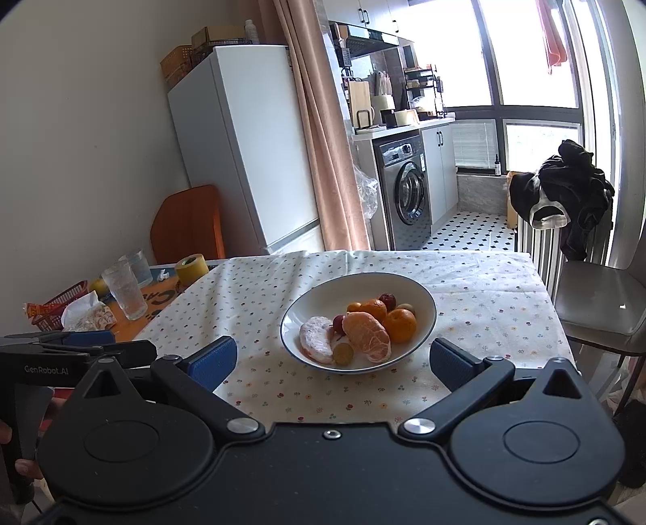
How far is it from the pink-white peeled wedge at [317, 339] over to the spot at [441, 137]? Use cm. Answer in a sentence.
Measured in 3D, the distance from the pink-white peeled wedge at [317, 339] to the spot at [441, 137] is 244.5 centimeters.
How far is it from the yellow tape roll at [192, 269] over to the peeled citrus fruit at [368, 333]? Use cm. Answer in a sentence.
Measured in 3D, the distance from the yellow tape roll at [192, 269] to the peeled citrus fruit at [368, 333] is 49.9 centimeters.
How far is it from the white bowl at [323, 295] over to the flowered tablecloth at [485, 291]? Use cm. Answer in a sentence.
Measured in 3D, the distance from the white bowl at [323, 295] to the flowered tablecloth at [485, 291] is 25.5 centimeters.
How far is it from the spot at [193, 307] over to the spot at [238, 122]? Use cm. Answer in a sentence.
Measured in 3D, the distance from the spot at [193, 307] to the spot at [238, 122] is 78.2 centimeters.
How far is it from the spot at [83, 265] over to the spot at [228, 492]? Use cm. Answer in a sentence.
Measured in 3D, the distance from the spot at [83, 265] to the spot at [228, 492] is 151.2 centimeters.
